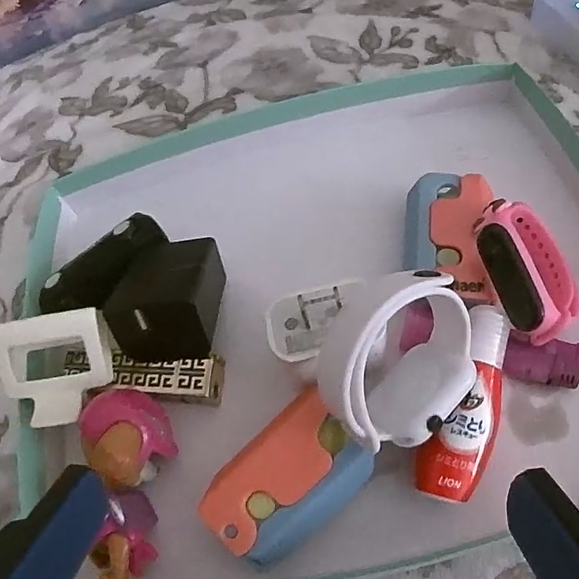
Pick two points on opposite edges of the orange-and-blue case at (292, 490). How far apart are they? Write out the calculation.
Real size ≈ 4.1 cm
Edges: (247, 444), (324, 522)
Apparent size = √((324 − 247)² + (522 − 444)²) = 110 px
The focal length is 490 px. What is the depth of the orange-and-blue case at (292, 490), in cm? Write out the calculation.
Depth = focal length × real size ÷ apparent size = 490 × 4.1 ÷ 110 = 18.3 cm
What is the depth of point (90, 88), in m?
0.35
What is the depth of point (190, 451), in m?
0.20
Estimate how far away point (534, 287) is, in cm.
16.8
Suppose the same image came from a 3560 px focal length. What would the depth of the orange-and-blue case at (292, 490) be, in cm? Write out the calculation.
Depth = focal length × real size ÷ apparent size = 3560 × 4.1 ÷ 110 = 132.7 cm
